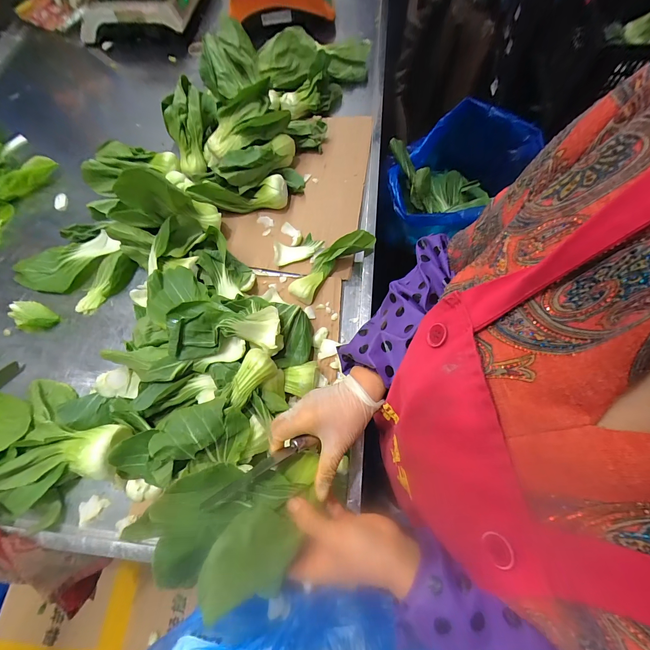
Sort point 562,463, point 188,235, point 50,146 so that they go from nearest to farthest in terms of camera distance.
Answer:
1. point 562,463
2. point 188,235
3. point 50,146

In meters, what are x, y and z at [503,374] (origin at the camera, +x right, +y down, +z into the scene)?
(0.119, 0.034, 0.203)

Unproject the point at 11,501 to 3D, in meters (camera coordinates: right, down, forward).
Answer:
(-0.424, 0.240, 0.413)

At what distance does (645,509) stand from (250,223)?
0.623 metres

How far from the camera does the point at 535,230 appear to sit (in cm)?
20.4

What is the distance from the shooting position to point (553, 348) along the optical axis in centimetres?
18.5

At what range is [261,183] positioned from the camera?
587mm

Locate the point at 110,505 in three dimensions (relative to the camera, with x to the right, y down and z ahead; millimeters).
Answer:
(-307, 261, 436)

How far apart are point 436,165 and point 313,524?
87.0 cm

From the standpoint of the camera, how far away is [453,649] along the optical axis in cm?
22.9

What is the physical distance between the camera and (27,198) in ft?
2.218

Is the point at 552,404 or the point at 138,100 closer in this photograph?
the point at 552,404

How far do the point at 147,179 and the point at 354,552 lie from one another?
54.7cm

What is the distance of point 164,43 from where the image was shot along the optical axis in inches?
32.19

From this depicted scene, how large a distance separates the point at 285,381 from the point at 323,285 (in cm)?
18.5

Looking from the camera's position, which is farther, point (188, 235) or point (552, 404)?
point (188, 235)

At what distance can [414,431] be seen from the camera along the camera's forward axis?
0.798 ft

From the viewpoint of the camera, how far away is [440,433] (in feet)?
0.720

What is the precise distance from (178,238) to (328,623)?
0.598m

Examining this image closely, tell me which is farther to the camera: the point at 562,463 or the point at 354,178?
the point at 354,178

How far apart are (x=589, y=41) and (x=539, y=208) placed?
1.067 metres

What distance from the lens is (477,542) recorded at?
0.186m

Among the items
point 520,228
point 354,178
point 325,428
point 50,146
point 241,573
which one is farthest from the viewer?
point 50,146
